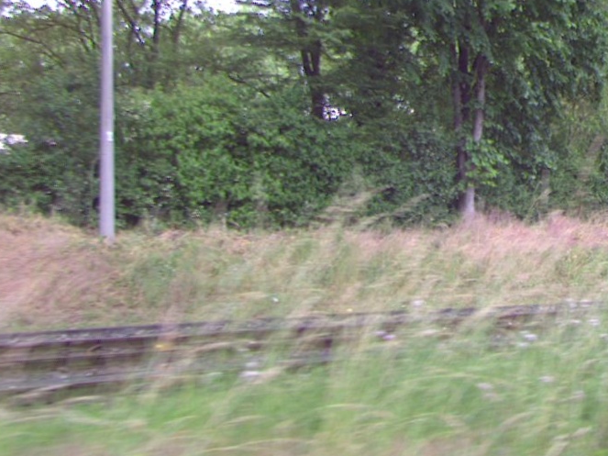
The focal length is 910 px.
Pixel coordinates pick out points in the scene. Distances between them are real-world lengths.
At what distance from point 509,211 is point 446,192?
2.10 metres

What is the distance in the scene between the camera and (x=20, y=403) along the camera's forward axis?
875cm

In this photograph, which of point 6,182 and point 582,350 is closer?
point 582,350

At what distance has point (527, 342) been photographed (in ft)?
15.4

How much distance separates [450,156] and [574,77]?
14.8 ft

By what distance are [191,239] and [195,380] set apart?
26.9ft

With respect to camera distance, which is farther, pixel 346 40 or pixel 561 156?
pixel 561 156

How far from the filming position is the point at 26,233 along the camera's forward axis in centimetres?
1604

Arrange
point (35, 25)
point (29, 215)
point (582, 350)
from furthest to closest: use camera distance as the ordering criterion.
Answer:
point (35, 25) > point (29, 215) > point (582, 350)

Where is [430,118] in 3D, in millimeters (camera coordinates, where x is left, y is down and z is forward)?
(-2921, -2420, 20879)

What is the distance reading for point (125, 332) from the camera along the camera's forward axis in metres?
13.6

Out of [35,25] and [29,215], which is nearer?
[29,215]

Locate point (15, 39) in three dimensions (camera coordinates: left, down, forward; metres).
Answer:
(6.25, -4.04, 22.07)

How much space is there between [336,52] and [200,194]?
16.7 ft

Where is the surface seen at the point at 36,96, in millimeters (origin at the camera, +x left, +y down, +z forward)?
(4586, -2231, 17394)

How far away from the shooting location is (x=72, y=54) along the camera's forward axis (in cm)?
2115

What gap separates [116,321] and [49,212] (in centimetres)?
373

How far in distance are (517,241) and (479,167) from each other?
6.56 ft

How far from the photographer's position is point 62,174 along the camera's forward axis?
17597 millimetres

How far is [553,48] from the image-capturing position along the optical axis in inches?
857

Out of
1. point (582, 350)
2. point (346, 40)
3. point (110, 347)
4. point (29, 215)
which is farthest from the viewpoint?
point (346, 40)

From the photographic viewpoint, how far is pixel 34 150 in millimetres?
17560

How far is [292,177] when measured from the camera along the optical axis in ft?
63.7
